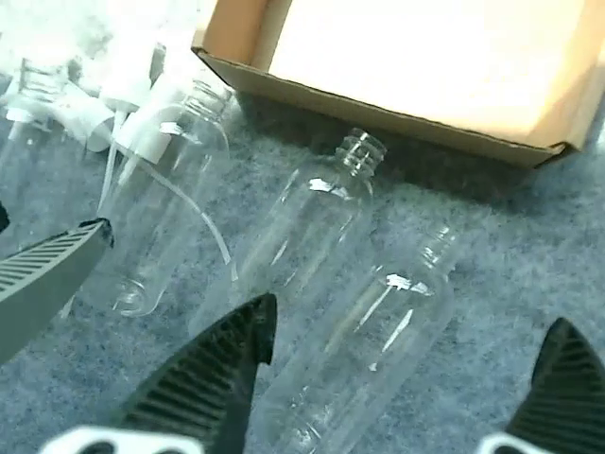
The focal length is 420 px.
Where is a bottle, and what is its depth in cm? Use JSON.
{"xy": [337, 383], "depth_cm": 19.8}
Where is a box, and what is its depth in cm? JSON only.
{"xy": [494, 79], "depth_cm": 18.9}
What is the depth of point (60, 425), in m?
0.232
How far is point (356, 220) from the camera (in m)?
0.200
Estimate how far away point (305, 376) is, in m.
0.201
